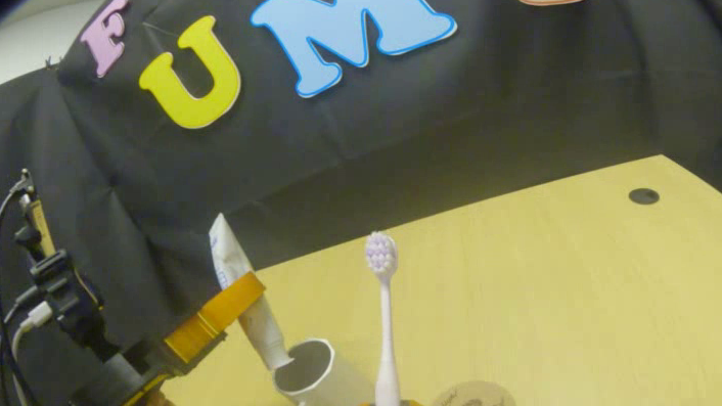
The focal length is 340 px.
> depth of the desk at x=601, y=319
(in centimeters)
26.9
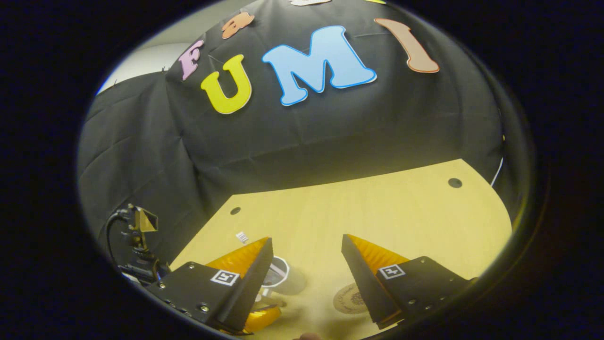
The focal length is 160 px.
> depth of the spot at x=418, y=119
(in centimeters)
35.9
